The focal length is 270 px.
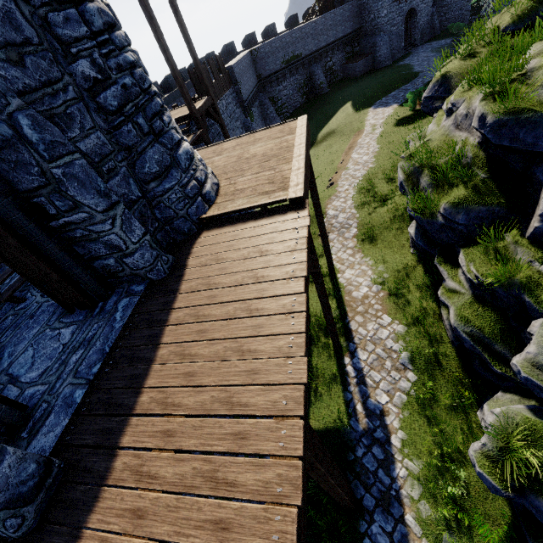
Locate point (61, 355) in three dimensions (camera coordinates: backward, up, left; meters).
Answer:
(-4.27, -1.33, 3.30)

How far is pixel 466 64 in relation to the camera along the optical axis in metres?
11.0

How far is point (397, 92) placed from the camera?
958 inches

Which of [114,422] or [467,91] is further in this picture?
[467,91]

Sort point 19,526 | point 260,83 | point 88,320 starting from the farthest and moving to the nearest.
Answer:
point 260,83 > point 88,320 > point 19,526

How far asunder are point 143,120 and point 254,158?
124 inches

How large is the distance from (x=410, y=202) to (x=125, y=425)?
32.3 ft

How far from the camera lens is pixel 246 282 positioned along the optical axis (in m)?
4.25

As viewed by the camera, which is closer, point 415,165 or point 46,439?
point 46,439

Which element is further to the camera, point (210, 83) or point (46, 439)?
point (210, 83)

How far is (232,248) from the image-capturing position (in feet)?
16.5

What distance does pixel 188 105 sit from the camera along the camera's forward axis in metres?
12.4

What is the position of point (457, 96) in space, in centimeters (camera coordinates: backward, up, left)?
(-897, 579, -615)

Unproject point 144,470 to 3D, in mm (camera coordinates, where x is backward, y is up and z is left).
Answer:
(-2721, -1994, 1271)

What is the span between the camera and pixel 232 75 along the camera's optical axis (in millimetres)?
21484

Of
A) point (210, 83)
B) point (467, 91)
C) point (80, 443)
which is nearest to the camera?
point (80, 443)

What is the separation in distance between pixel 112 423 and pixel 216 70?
22.4 meters

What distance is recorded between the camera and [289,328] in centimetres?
338

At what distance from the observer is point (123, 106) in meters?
4.73

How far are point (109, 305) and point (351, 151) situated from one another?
19074mm

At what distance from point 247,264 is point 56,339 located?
3.49 meters

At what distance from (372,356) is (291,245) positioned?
581cm

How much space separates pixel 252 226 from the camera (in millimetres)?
5348
